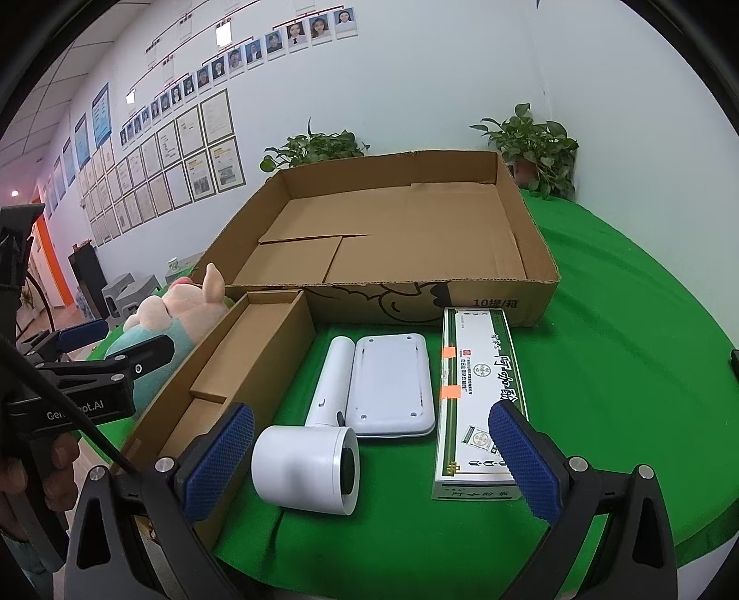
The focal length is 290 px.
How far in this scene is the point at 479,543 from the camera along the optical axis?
0.138 m

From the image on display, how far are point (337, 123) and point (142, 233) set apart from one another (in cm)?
194.1

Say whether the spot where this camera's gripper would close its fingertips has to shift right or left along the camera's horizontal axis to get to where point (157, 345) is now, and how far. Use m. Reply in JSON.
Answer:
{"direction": "left", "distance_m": 0.144}

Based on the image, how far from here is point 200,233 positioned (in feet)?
5.610

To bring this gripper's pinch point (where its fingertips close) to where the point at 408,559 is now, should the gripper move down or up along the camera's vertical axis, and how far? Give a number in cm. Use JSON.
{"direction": "down", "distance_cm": 12.3}

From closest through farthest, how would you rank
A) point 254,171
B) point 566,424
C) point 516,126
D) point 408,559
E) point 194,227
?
point 408,559 < point 566,424 < point 516,126 < point 254,171 < point 194,227

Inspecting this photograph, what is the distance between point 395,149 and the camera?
1.226 m

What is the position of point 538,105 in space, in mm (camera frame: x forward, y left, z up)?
(793, -715, 919)

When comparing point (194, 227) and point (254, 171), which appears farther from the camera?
point (194, 227)

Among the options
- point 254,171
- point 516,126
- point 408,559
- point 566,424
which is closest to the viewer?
point 408,559

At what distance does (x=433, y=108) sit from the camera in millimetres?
1050

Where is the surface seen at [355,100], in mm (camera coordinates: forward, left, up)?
(1094, 74, 1083)

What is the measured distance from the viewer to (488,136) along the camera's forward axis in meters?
1.071

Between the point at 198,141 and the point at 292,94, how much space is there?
716 mm

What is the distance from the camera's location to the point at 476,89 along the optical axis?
3.051 ft

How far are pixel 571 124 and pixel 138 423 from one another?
122.2 cm

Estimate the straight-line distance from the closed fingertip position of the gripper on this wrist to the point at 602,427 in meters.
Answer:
0.234

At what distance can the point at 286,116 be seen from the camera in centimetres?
118.7

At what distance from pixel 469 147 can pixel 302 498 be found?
1461 millimetres

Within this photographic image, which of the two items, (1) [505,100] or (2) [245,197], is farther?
(2) [245,197]

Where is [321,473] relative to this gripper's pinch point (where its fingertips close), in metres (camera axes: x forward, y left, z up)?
(0.015, 0.029, -0.051)

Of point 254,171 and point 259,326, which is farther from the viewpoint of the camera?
point 254,171

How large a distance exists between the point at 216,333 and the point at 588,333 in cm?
44.9

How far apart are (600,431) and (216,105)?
2044mm

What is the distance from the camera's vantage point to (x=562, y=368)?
0.259m

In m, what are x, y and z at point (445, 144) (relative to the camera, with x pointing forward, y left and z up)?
(1.153, -0.360, 0.852)

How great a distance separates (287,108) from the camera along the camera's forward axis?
3.798ft
